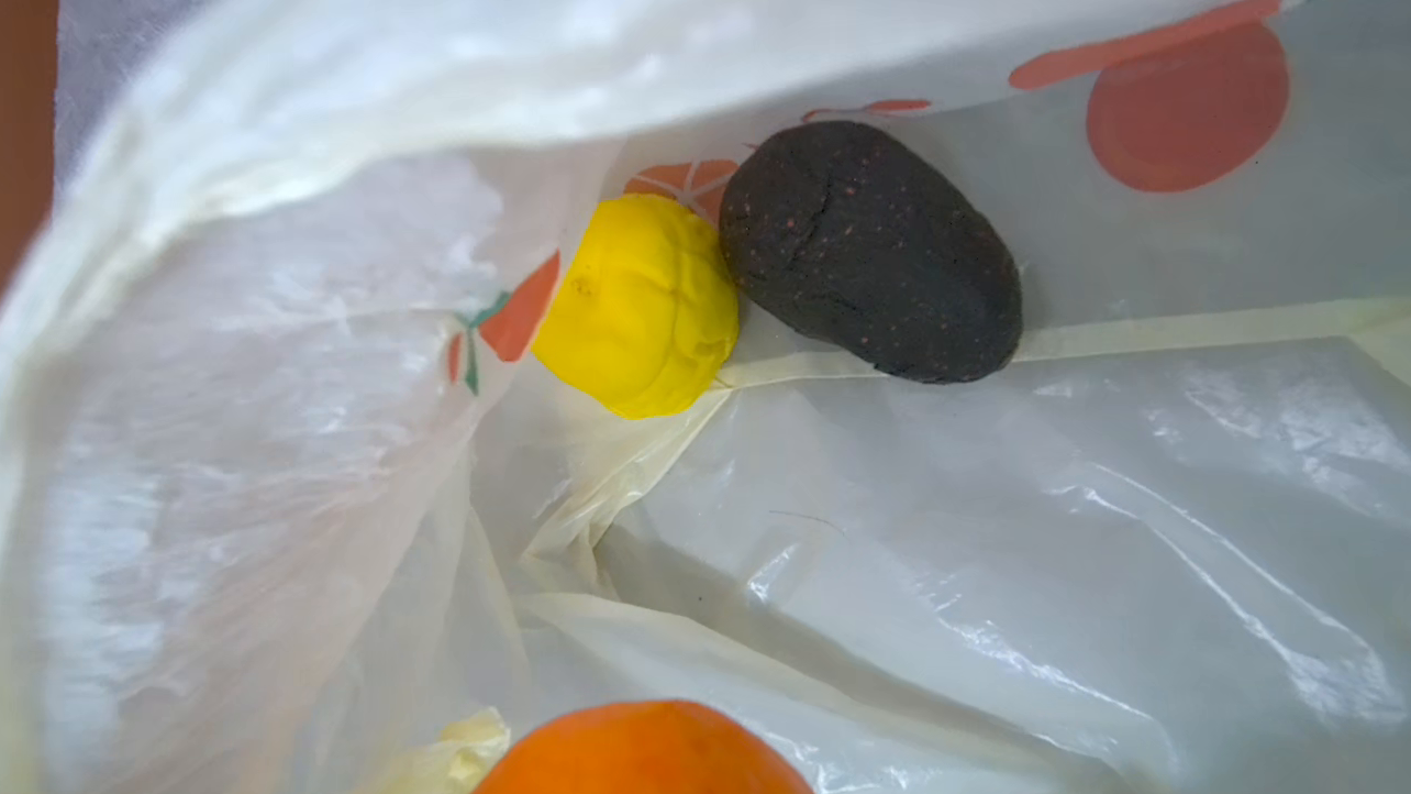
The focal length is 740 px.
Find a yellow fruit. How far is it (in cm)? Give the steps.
Position in the image: (641, 326)
Edges: (604, 404), (695, 214)
Span in the image = sqrt((695 - 604)**2 + (404 - 214)**2) = 211 px
Actual span ~ 6.1 cm
Distance = focal length * actual span / span in the image = 740 * 6.1 / 211 = 21.4 cm
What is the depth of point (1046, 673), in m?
0.217
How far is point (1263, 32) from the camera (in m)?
0.189
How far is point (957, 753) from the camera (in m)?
0.229
